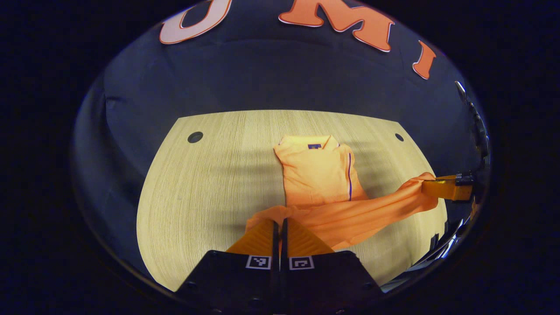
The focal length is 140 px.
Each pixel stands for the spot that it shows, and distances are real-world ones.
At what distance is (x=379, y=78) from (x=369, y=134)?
10.56 inches

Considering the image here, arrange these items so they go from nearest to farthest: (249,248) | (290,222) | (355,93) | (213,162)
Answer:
(249,248) → (290,222) → (213,162) → (355,93)

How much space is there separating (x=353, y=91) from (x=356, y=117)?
0.526 feet

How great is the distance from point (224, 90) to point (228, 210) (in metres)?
0.425

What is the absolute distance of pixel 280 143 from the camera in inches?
15.65

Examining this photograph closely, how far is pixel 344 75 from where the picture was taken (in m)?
0.352

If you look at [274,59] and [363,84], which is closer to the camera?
[274,59]

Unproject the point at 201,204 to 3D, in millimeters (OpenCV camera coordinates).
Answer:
(-181, 111, 268)

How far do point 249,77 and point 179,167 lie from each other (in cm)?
37.6

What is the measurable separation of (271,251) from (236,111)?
55.0 cm

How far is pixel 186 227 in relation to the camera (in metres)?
0.223

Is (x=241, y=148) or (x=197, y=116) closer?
(x=241, y=148)

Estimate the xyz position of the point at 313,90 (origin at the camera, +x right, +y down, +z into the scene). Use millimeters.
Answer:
(117, -281, 426)

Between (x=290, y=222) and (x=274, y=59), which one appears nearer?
(x=290, y=222)

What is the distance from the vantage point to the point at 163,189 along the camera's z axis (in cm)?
27.1

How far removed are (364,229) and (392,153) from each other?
41.2 cm

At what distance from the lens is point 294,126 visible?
46.5 cm

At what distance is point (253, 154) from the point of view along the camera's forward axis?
37.6cm

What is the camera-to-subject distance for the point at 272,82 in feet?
1.278

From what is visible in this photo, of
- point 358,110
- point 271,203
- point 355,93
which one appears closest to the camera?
point 271,203

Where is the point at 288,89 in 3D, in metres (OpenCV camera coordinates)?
(0.028, -0.276, 0.418)

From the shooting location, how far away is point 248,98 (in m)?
0.441

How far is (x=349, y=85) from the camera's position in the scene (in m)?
0.393
